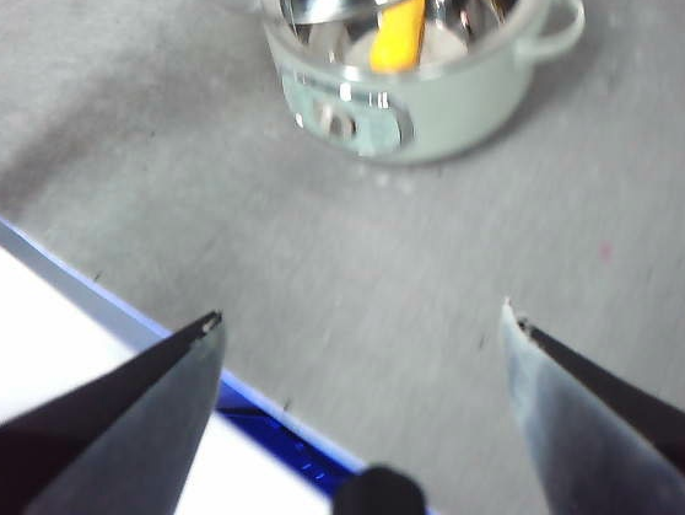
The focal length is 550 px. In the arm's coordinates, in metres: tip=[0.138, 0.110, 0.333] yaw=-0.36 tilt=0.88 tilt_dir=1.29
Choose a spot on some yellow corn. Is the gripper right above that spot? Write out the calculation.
Yellow corn: pixel (399, 38)
Spot straight below the gripper: (411, 474)
Error right in the image ≈ 0.003 m
Error up in the image ≈ 0.344 m
Image right, in the arm's axes = (cos(yaw), sin(yaw)) = (cos(-0.36), sin(-0.36)) = (0.936, -0.352)
Image up, in the arm's axes = (-sin(yaw), cos(yaw)) = (0.352, 0.936)
Move = error right · image right + error up · image up = 0.003 · (0.936, -0.352) + 0.344 · (0.352, 0.936) = (0.124, 0.321) m
New position = tip + move = (0.138, 0.110) + (0.124, 0.321) = (0.262, 0.431) m
Length of the move = √(0.124² + 0.321²) = 0.344 m
Lined up (within 0.02 m)? 0.344 ≥ 0.02, so no
